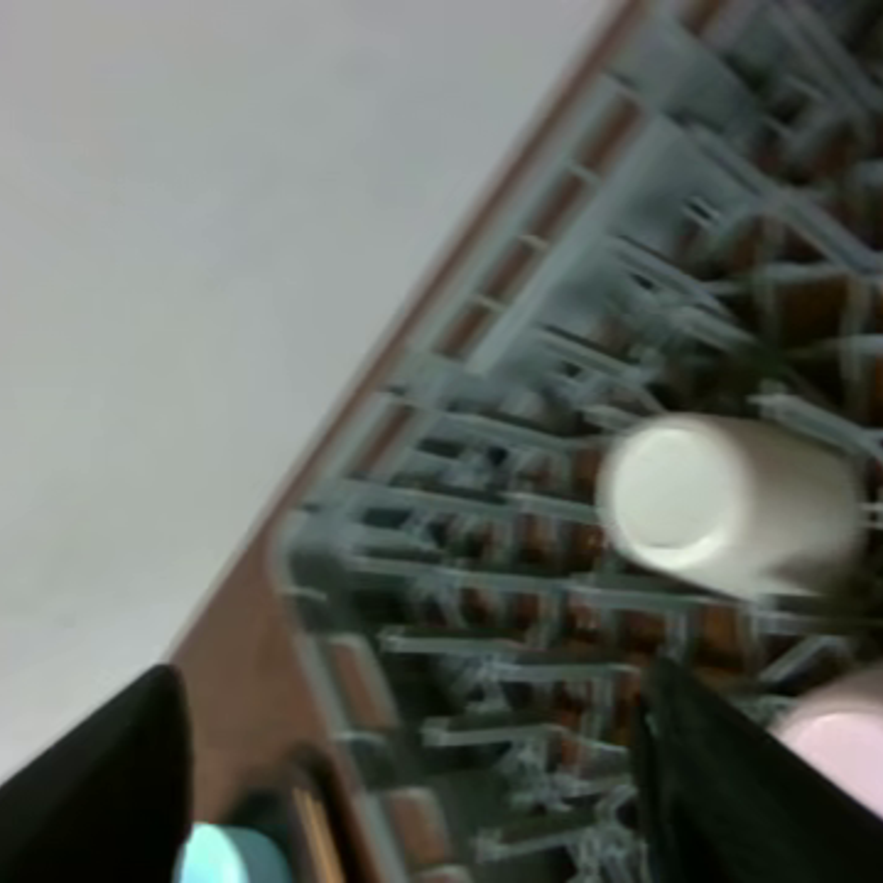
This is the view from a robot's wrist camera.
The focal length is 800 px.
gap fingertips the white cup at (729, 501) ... 0.22 meters.
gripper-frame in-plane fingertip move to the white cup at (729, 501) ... 0.12 meters right; 0.07 meters down.
